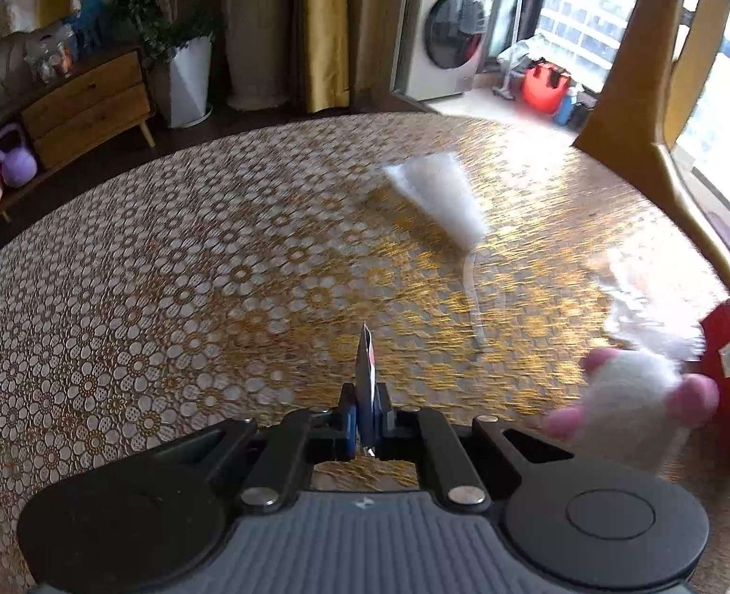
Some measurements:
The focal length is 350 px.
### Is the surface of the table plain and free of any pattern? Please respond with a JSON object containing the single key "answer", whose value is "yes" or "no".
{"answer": "no"}

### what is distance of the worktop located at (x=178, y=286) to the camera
25.2 cm

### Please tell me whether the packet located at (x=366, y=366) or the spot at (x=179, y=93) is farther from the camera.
The spot at (x=179, y=93)

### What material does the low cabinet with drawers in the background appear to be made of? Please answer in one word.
Wood

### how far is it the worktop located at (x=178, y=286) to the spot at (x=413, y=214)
21.4 cm

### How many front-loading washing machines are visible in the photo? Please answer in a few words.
One washing machine

